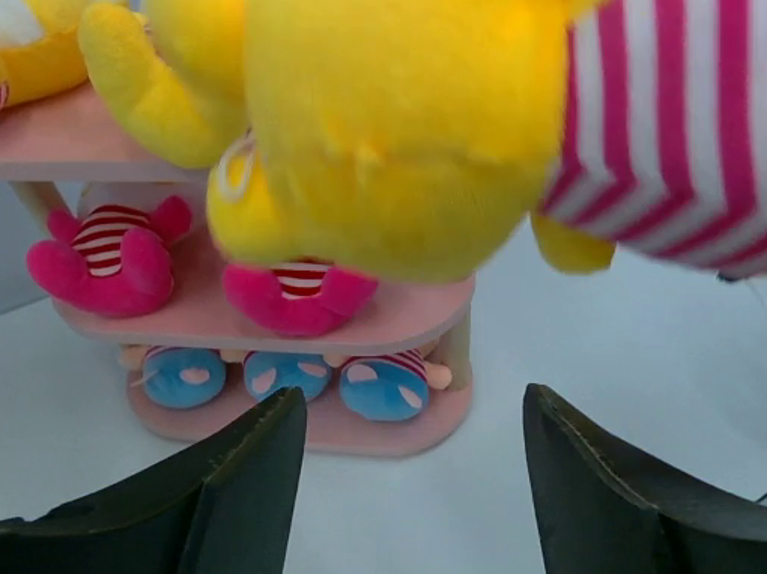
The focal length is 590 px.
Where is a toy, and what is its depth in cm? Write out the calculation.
Pixel: (104, 263)
Edges: (105, 204), (117, 316)
Size in pixels = √((117 - 105)² + (316 - 204)²) = 113 px
Physical size ≈ 9.5 cm
Depth = focal length × physical size / size in pixels = 590 × 9.5 / 113 = 49.6 cm
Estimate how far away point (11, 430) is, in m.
0.669
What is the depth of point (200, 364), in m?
0.598
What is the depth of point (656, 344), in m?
0.689
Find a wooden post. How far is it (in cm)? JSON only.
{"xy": [41, 197], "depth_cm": 49.8}
